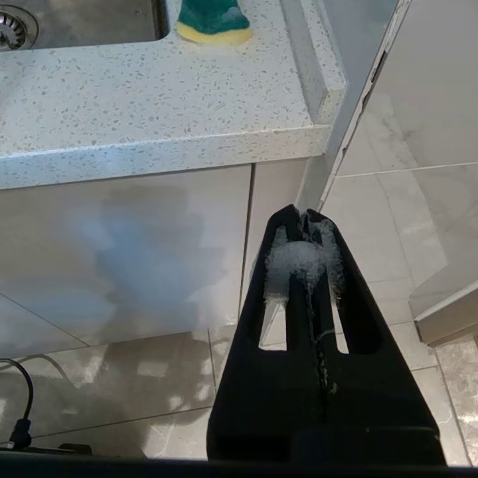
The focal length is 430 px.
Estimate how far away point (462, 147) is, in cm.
33.0
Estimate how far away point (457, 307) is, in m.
0.817
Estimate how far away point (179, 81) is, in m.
0.312
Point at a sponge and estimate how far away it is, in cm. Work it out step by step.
Pixel: (213, 22)
Edge pixels: (176, 22), (249, 22)
Size in the image = 249 - 176 = 73 px
Actual size ≈ 5.4 cm
Distance = focal length * actual size / size in the image = 430 * 5.4 / 73 = 31.8 cm
